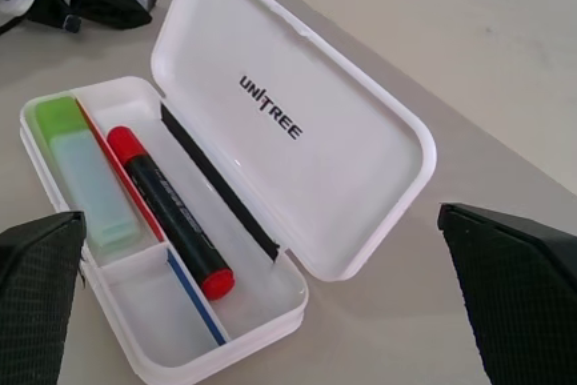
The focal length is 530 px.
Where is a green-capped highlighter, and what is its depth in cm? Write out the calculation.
Pixel: (113, 228)
Edges: (64, 182), (108, 163)
Size in pixels = sqrt((108 - 64)^2 + (182 - 163)^2) = 48 px
Real size: about 2.6 cm
Depth = focal length * real size / size in pixels = 530 * 2.6 / 48 = 28.7 cm
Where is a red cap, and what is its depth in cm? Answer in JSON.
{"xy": [125, 145], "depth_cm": 30.2}
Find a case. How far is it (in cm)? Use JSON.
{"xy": [281, 145], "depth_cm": 27.0}
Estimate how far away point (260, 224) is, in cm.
27.4
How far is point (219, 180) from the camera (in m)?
0.299
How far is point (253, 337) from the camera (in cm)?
22.6
